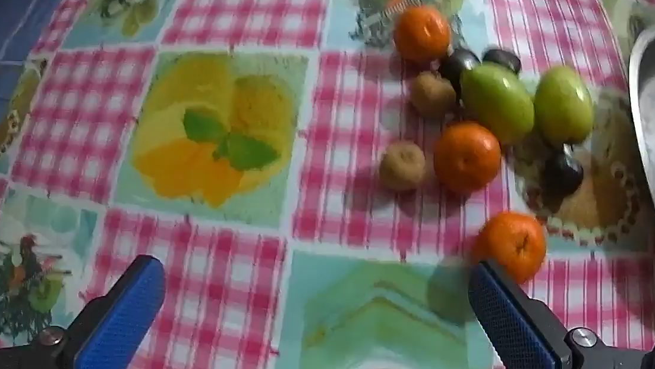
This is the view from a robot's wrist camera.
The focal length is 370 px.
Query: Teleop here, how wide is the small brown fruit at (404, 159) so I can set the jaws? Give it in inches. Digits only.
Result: 0.9
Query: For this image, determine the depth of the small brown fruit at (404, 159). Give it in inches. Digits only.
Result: 7.0
